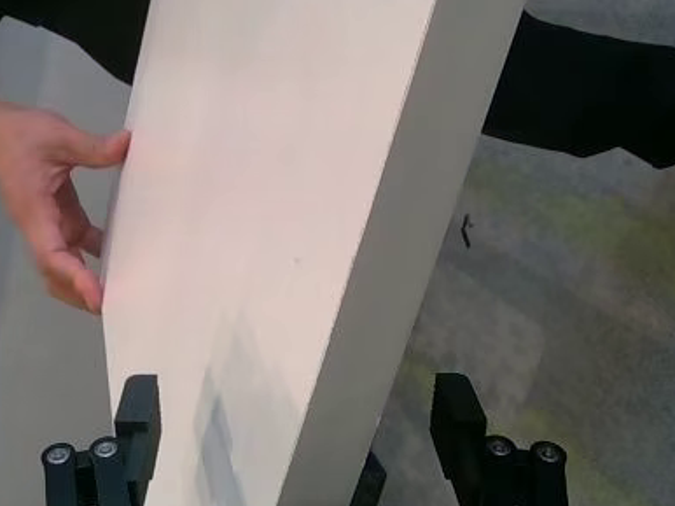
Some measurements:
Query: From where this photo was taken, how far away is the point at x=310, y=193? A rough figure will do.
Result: That's 0.15 m.
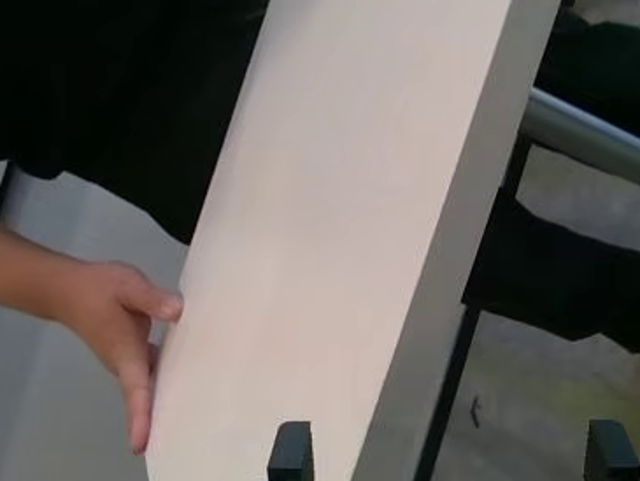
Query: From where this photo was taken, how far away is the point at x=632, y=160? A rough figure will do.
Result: That's 0.43 m.
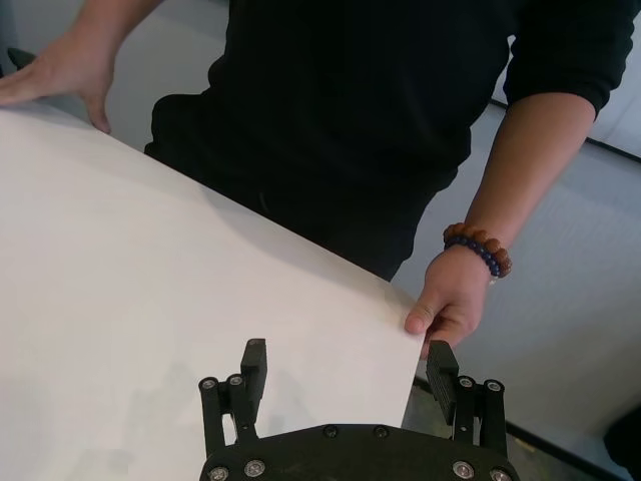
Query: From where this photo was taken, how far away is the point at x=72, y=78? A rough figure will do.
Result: That's 0.50 m.
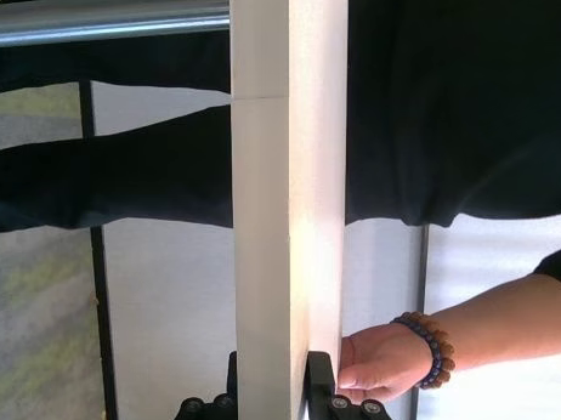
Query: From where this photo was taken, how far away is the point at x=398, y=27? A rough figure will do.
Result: That's 0.55 m.
